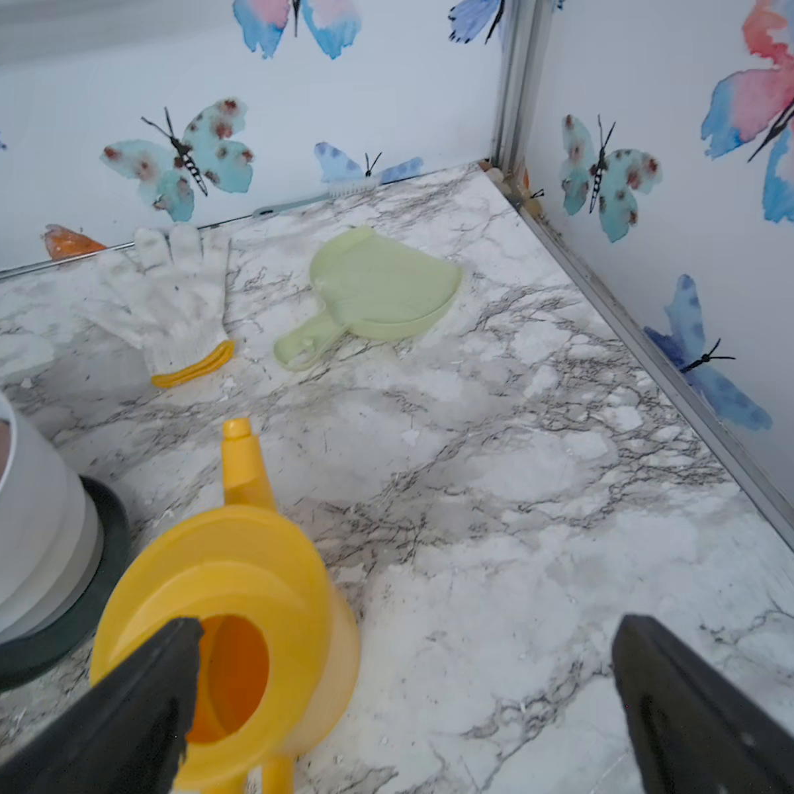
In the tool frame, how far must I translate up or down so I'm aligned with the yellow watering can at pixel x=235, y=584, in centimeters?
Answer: 5.7 centimetres down.
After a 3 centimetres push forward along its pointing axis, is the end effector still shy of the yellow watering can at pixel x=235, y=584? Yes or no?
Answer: Yes.
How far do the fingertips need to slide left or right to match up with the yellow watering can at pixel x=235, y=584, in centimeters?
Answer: 7.2 centimetres left.
